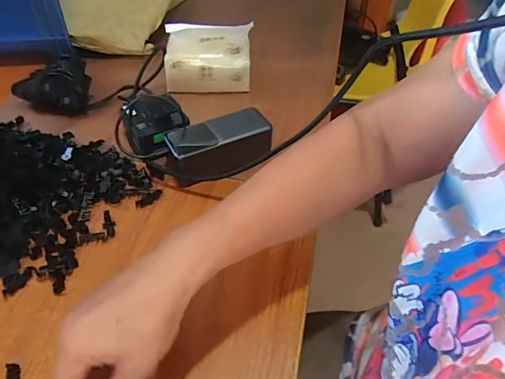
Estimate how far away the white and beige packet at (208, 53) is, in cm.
62.8
